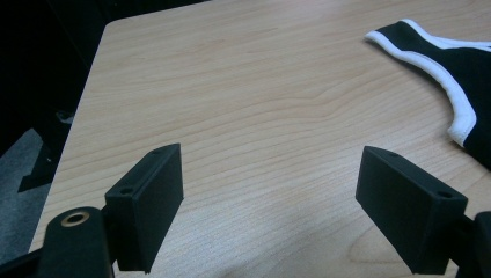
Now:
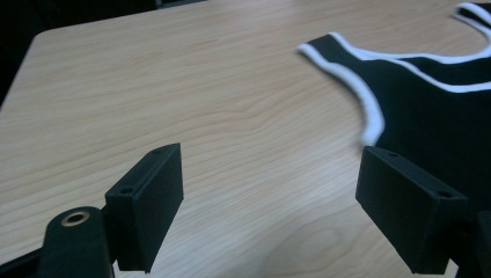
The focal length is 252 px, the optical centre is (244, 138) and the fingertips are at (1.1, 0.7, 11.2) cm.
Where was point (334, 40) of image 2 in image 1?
[408, 27]
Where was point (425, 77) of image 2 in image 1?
out of view
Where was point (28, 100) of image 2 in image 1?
[104, 82]
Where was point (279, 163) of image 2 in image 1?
[356, 151]
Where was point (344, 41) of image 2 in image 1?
[419, 28]
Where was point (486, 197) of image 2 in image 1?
out of view
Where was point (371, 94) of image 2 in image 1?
[455, 84]
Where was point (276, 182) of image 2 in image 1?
[354, 169]
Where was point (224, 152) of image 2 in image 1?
[295, 137]
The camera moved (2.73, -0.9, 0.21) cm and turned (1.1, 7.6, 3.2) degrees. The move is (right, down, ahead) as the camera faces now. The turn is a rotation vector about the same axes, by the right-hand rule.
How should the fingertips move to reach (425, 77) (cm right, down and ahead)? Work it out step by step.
Same point in image 1: out of view, so can't triangulate
Estimated depth: about 21.9 cm
Right of the camera: about 16.0 cm
Down from the camera: about -5.4 cm
From the fingertips = (right, down, depth) - fingertips = (16.0, -5.4, 21.9) - (1.1, 0.7, 11.2) = (14.9, -6.1, 10.7) cm
Between the fingers? no
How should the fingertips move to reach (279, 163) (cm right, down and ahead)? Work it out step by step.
Same point in image 1: (356, 151)
Lens distortion: small
Corrected for the turn = (356, 151) rotated by (-1.1, -7.6, -3.2) degrees = (319, 150)
Disparity in x = 319 - 279 = 40 px
Pixels from centre = 319 - 244 = 75 px
Depth = (focal length * move right - pixels from centre * move ahead) / disparity = (252 * 2.73 - 75 * 0.21) / 40 = (687.96 - 15.75) / 40 = 672.21 / 40 = 16.8 cm
Right of the camera = (x - centre x) * depth / focal length = (279 - 244) * 16.8 / 252 = 2.3 cm
Down from the camera = (y - centre y) * depth / focal length = (163 - 138) * 16.8 / 252 = 1.7 cm
From the fingertips = (right, down, depth) - fingertips = (2.3, 1.7, 16.8) - (1.1, 0.7, 11.2) = (1.2, 1.0, 5.6) cm
Between the fingers? no
